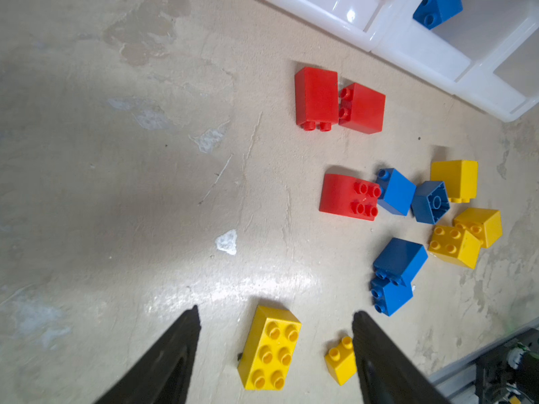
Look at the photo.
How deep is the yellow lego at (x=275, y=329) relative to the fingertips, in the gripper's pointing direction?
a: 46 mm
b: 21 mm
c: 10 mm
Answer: a
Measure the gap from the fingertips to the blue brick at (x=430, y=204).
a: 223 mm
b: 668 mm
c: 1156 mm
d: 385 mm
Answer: a
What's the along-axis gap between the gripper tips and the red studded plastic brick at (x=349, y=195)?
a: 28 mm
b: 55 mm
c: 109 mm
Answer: c
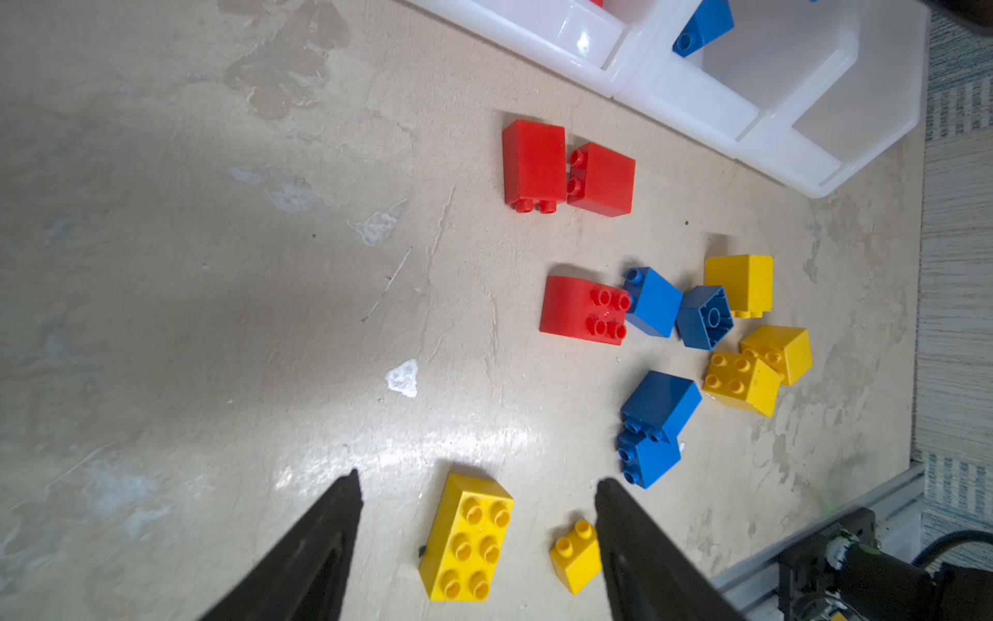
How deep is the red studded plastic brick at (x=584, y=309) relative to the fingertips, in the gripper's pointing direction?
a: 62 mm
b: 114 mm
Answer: b
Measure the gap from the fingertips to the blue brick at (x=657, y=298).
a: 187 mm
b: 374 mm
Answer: a
